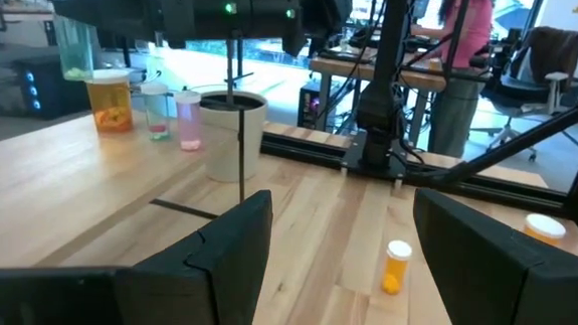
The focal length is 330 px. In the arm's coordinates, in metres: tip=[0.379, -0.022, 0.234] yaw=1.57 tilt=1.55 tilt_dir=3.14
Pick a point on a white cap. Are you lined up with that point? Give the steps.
White cap: pixel (541, 223)
Going straight down, the gripper lands: below the image
Gap right in the image ~ 0.316 m
Gap up in the image ~ 0.273 m
Image right, in the arm's axes = (cos(yaw), sin(yaw)) = (cos(1.57), sin(1.57)) = (0.001, 1.000)
Image up, in the arm's axes = (-sin(yaw), cos(yaw)) = (-1.000, 0.001)
Move = gap right * image right + gap up * image up = 0.316 * (0.001, 1.000) + 0.273 * (-1.000, 0.001) = (-0.273, 0.316) m
New position = tip + move = (0.379, -0.022) + (-0.273, 0.316) = (0.106, 0.294) m
Length of the move = sqrt((-0.273)**2 + 0.316**2) = 0.418 m
Lined up (within 0.02 m)? 0.418 >= 0.02, so no
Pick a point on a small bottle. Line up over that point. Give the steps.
Small bottle: pixel (400, 250)
Going straight down, the gripper lands: below the image
Gap right in the image ~ 0.110 m
Gap up in the image ~ 0.207 m
Image right, in the arm's axes = (cos(yaw), sin(yaw)) = (cos(1.57), sin(1.57)) = (0.001, 1.000)
Image up, in the arm's axes = (-sin(yaw), cos(yaw)) = (-1.000, 0.001)
Move = gap right * image right + gap up * image up = 0.110 * (0.001, 1.000) + 0.207 * (-1.000, 0.001) = (-0.207, 0.110) m
New position = tip + move = (0.379, -0.022) + (-0.207, 0.110) = (0.172, 0.088) m
Length of the move = sqrt((-0.207)**2 + 0.110**2) = 0.234 m
Lined up to begin with (within 0.02 m)? 0.234 >= 0.02, so no
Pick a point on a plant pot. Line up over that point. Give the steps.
Plant pot: pixel (221, 118)
Going straight down, the gripper lands: below the image
Gap right in the image ~ -0.143 m
Gap up in the image ~ 0.397 m
Image right, in the arm's axes = (cos(yaw), sin(yaw)) = (cos(1.57), sin(1.57)) = (0.001, 1.000)
Image up, in the arm's axes = (-sin(yaw), cos(yaw)) = (-1.000, 0.001)
Move = gap right * image right + gap up * image up = -0.143 * (0.001, 1.000) + 0.397 * (-1.000, 0.001) = (-0.397, -0.143) m
New position = tip + move = (0.379, -0.022) + (-0.397, -0.143) = (-0.018, -0.165) m
Length of the move = sqrt((-0.397)**2 + (-0.143)**2) = 0.422 m
Lined up to begin with (within 0.02 m)? 0.422 >= 0.02, so no
